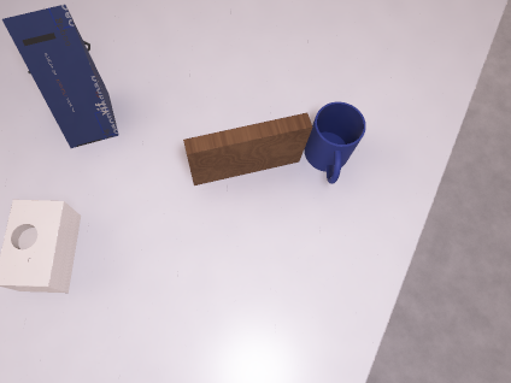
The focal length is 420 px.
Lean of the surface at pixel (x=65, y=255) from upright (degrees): 0
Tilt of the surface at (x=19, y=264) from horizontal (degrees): 0
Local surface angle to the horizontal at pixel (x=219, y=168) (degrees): 90
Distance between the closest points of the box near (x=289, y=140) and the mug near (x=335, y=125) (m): 0.012
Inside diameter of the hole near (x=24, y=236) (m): 0.035
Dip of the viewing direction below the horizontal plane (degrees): 70
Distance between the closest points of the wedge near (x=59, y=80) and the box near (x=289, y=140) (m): 0.137
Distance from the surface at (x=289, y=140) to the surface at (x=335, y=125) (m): 0.118
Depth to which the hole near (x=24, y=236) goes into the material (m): 0.021
